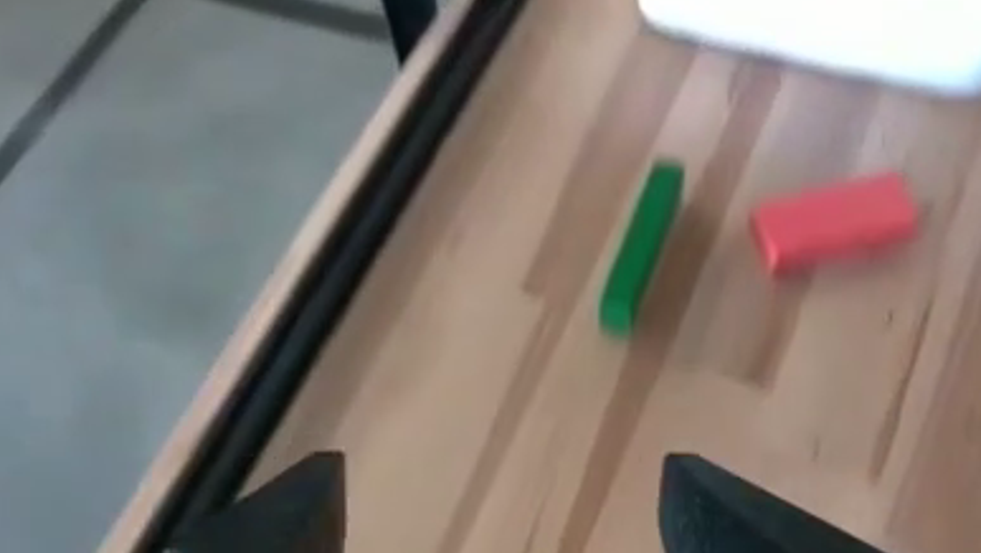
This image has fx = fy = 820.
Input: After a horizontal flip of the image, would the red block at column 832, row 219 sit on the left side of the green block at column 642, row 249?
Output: yes
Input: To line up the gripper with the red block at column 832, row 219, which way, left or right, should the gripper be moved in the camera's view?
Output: right
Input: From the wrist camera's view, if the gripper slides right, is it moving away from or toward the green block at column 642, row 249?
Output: toward
